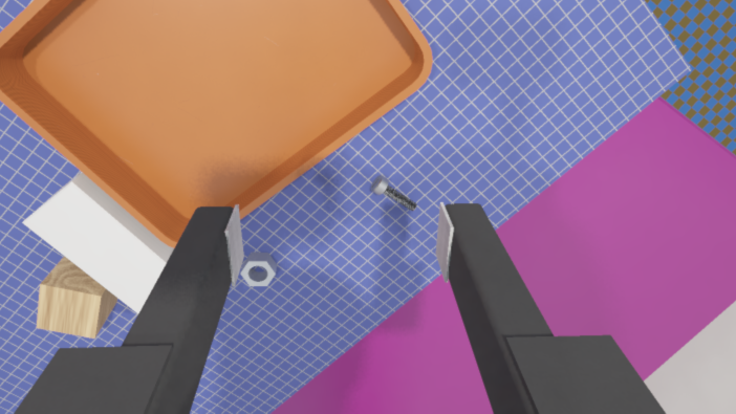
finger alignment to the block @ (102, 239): Left 13.0cm, down 5.6cm.
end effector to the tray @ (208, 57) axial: 11.8cm.
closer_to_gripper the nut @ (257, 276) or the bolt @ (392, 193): The bolt.
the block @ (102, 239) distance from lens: 25.7cm.
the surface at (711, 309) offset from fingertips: Right 27.6cm, down 15.9cm, forward 12.9cm.
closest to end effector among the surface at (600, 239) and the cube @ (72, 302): The cube @ (72, 302).
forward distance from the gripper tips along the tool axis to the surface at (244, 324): 12.0cm.
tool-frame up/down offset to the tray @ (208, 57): Up 3.5cm.
